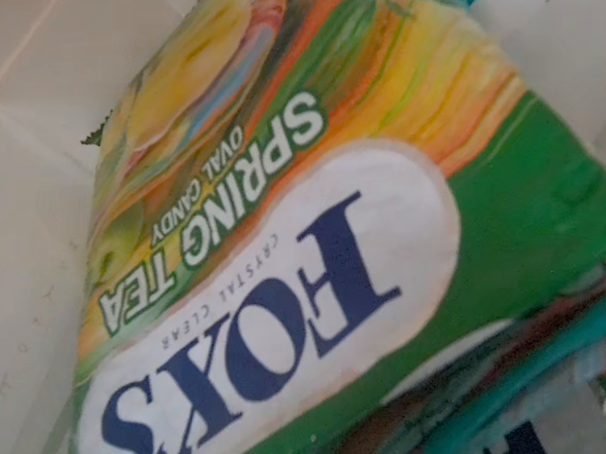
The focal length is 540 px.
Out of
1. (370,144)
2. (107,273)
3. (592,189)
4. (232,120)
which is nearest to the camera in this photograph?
(592,189)

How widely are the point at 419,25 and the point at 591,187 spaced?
43 millimetres

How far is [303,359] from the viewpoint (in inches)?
3.90

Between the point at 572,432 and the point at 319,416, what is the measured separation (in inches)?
2.23

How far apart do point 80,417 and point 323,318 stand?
7.5cm

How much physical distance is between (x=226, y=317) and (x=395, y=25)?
6.4 centimetres

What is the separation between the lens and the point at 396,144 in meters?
0.094

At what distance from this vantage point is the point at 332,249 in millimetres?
98

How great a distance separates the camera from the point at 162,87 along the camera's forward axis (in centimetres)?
16.1

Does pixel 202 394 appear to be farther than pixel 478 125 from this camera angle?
Yes

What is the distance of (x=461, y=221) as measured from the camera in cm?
8.4

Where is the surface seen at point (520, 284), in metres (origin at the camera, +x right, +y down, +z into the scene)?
(0.032, 0.008, 0.077)

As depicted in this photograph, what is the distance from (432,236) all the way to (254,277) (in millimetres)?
40

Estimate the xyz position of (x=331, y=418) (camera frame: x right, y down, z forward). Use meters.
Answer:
(0.005, 0.031, 0.094)

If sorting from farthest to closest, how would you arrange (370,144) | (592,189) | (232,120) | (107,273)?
(107,273) > (232,120) > (370,144) > (592,189)

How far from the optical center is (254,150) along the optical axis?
0.119 metres

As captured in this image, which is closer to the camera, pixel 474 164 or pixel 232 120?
pixel 474 164

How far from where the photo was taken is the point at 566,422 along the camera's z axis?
0.111 m

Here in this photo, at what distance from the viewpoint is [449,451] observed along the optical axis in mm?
95

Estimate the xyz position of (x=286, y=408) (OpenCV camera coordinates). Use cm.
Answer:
(-0.2, 3.1, 10.0)

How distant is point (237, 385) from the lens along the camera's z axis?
0.109 metres

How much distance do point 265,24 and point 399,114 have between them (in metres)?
0.050
